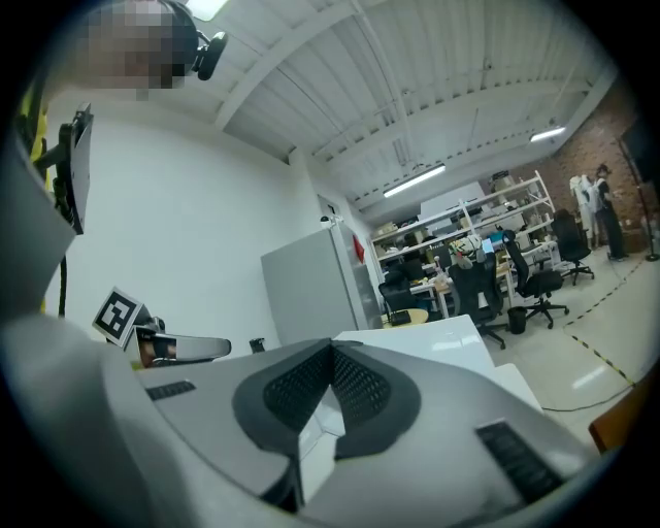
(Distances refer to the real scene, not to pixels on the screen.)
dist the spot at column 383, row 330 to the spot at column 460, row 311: 64.8 inches
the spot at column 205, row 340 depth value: 6.7 inches
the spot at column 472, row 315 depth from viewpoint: 51.1 inches
